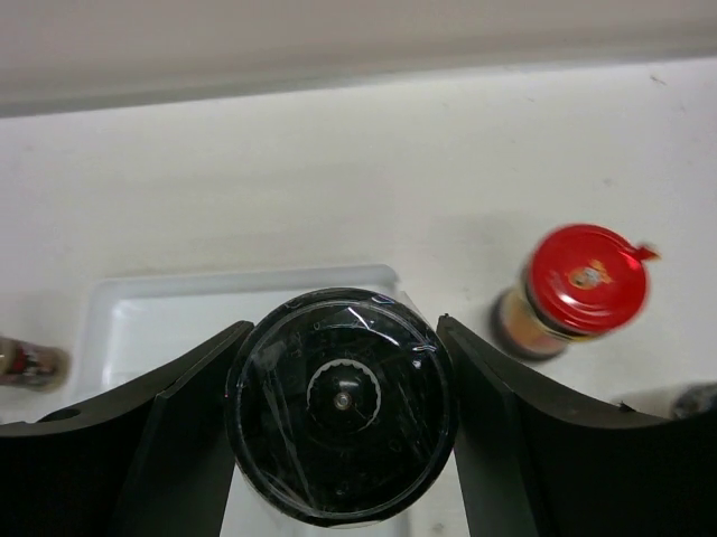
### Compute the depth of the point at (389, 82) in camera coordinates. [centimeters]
I'd estimate 47.9 cm.

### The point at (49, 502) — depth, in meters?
I'd say 0.056 m.

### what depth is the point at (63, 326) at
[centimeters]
Somewhere near 40.9 cm.

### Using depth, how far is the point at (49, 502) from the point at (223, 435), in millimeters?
My estimate is 57 mm.

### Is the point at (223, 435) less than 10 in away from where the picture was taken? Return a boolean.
True

